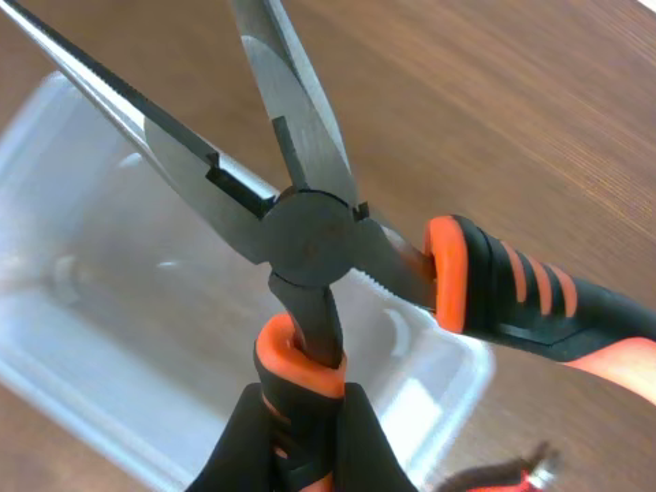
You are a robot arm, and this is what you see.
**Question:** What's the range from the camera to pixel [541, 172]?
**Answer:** The depth is 36.7 cm.

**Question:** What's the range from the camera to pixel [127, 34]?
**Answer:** The depth is 35.7 cm.

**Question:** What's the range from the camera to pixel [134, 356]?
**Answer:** The depth is 36.0 cm.

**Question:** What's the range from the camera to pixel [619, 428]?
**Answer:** The depth is 37.1 cm.

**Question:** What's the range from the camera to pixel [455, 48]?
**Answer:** The depth is 36.4 cm.

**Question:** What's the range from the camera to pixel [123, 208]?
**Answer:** The depth is 35.9 cm.

